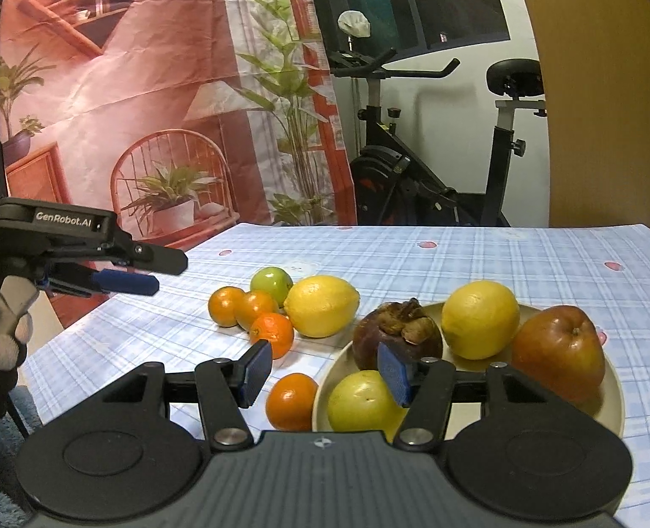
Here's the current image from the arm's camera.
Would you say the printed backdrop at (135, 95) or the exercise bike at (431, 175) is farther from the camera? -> Probably the exercise bike.
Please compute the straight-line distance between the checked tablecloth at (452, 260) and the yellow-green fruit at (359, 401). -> 26.3 centimeters
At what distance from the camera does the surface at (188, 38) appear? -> The depth is 73.8 centimeters.
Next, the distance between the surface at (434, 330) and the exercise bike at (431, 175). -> Estimated: 97.9 centimeters.
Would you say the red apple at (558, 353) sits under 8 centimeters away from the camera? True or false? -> False
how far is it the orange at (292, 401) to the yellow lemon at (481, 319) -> Looks like 12.6 centimeters.
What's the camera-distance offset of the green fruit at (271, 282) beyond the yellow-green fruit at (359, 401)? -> Around 16.7 centimeters, I think.
